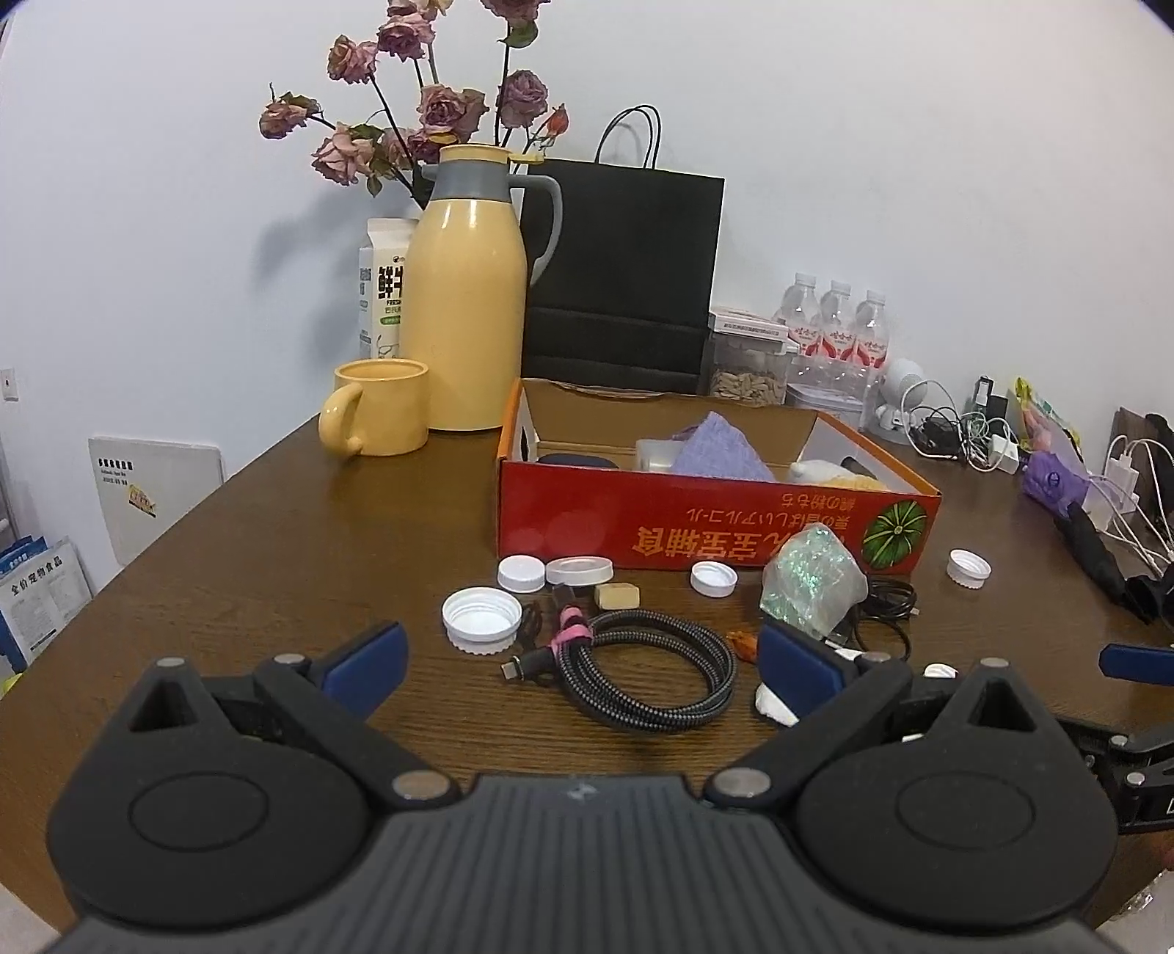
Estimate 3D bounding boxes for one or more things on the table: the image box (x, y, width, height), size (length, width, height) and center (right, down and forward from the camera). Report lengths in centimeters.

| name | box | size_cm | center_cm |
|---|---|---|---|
| black braided cable | [555, 609, 182, 123] | [8.7, 8.1, 2.0] | [3.3, 9.4, 25.9] |

